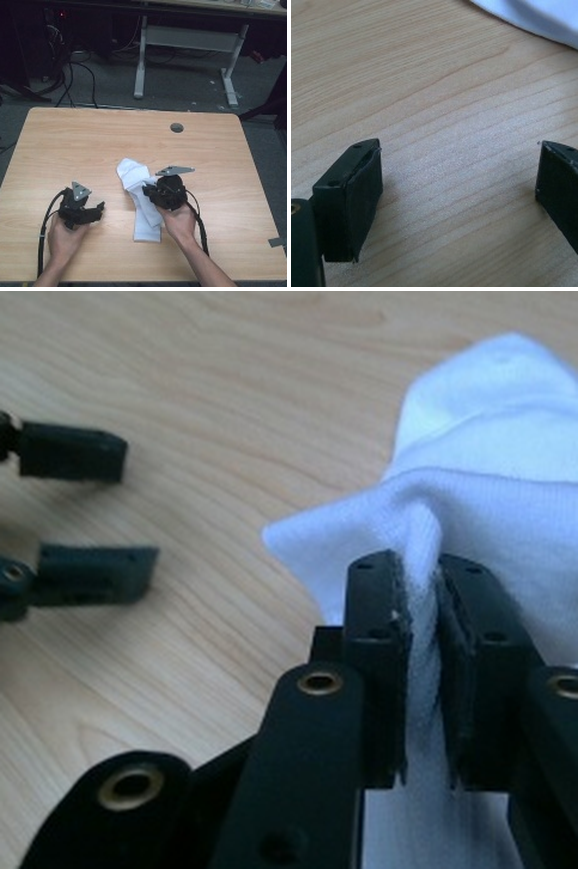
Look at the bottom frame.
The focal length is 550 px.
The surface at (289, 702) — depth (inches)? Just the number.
3
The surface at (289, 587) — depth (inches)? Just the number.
8
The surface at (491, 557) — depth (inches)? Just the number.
4
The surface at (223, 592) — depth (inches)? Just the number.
8
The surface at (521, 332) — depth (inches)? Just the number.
9
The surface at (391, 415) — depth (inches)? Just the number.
9
